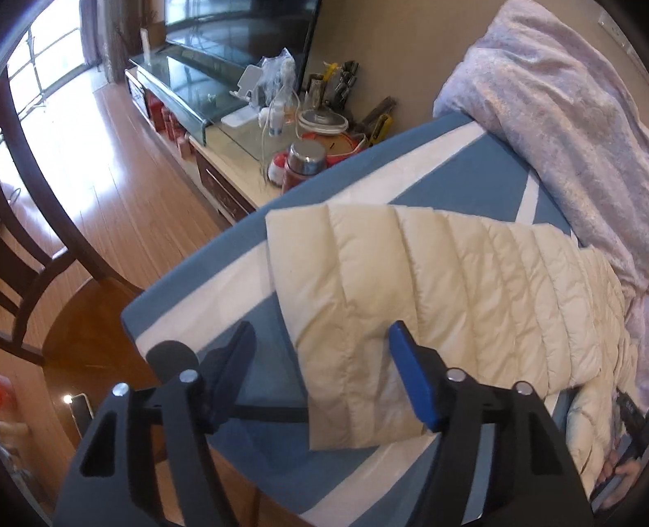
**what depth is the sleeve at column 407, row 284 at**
It's roughly 5.1 inches from the lens.

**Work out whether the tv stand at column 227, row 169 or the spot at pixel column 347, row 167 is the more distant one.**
The tv stand at column 227, row 169 sits farther back.

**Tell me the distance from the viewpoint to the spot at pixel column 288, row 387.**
4.5 inches.

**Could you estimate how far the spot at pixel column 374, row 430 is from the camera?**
It's roughly 4.0 inches from the lens.

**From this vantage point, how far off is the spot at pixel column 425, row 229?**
Maybe 5.9 inches.

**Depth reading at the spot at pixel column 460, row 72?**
The depth is 11.8 inches.

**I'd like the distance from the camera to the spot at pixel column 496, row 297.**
5.7 inches from the camera.

